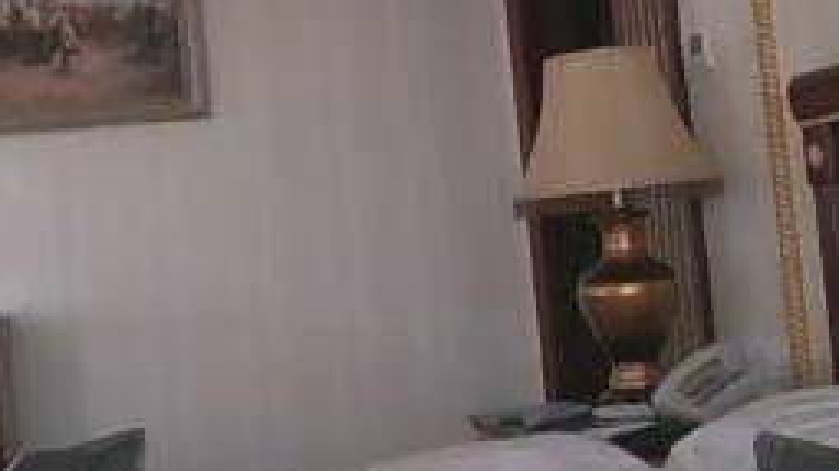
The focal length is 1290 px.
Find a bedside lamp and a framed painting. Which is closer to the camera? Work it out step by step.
Bedside lamp: at (610, 143), depth ≈ 256.4 cm
Framed painting: at (54, 21), depth ≈ 369.2 cm
Compare the depths: 256.4 < 369.2
Closer to the camera: bedside lamp
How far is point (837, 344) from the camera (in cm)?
217.6
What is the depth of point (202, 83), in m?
3.78
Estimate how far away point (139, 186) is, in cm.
371.7
